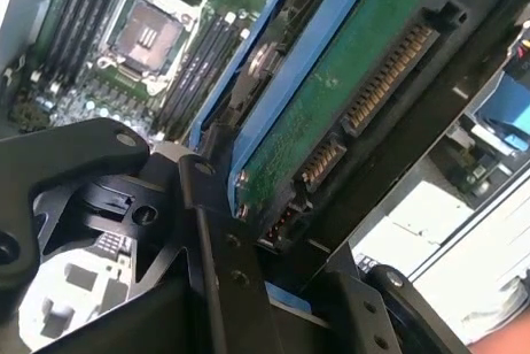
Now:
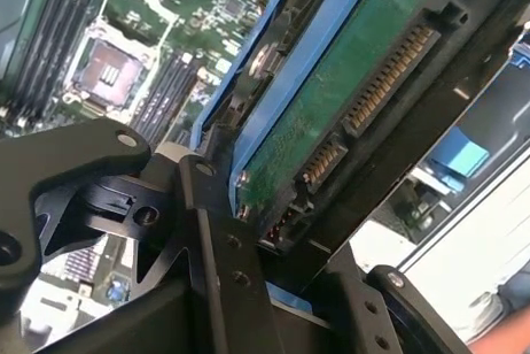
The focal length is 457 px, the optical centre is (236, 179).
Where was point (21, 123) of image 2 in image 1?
[54, 89]
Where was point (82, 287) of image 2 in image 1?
[120, 258]
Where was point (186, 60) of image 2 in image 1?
[229, 20]
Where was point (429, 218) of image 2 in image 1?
[485, 184]
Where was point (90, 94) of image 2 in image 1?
[126, 58]
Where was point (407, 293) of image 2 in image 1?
on the gripper
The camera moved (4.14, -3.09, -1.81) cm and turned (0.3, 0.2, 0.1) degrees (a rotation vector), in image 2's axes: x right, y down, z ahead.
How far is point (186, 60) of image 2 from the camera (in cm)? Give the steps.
Same point in image 1: (229, 20)
Lens distortion: small
With the camera's turn undone = (229, 20) rotated by (-0.3, -0.2, -0.1) degrees = (227, 23)
Disparity in x = 227 - 186 = 41 px
Pixels from centre = 227 - 236 = -9 px
Depth = (focal length * move right - pixels from centre * move ahead) / disparity = (457 * 4.14 - (-9) * (-1.81)) / 41 = (1891.98 - 16.29) / 41 = 1875.69 / 41 = 45.7 cm
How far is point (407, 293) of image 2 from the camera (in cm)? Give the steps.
Same point in image 1: it moves with the camera, so can't triangulate
Depth: about 11.7 cm
